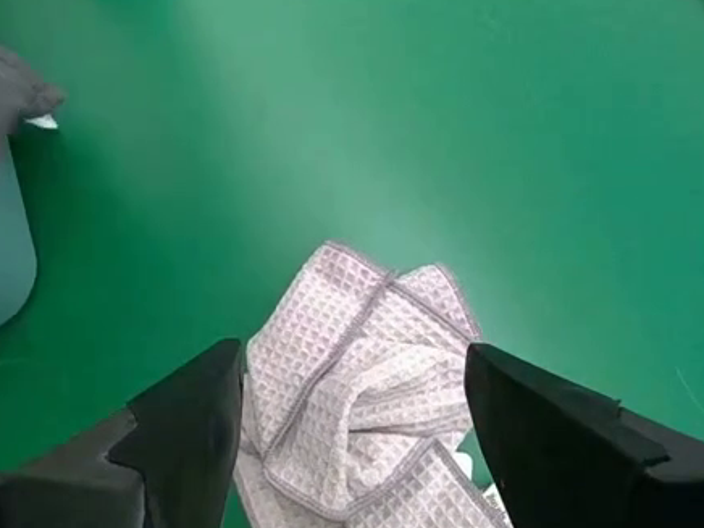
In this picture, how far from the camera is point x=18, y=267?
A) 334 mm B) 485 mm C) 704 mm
A)
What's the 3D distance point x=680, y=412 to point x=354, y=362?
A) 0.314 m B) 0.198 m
B)
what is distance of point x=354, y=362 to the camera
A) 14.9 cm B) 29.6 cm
B)
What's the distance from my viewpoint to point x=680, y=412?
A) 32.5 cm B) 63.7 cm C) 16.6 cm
A)
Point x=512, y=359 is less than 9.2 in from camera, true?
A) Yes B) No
A)
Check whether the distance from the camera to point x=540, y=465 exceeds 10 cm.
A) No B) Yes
A)
